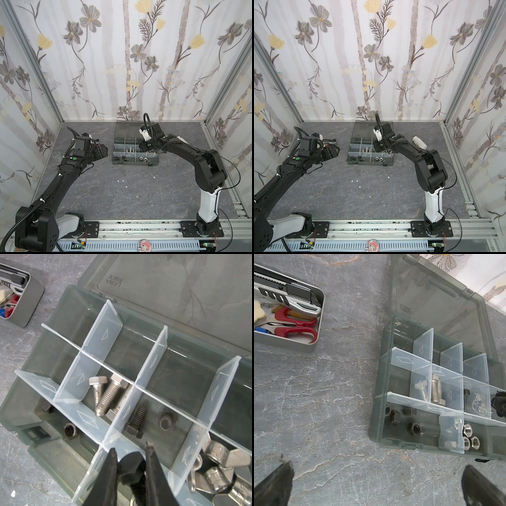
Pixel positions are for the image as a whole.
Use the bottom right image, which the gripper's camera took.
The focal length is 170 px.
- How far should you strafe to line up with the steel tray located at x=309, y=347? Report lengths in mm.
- Close to 89 mm to the left.
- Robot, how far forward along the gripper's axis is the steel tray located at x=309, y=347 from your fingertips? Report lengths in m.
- The steel tray located at x=309, y=347 is 0.160 m ahead.
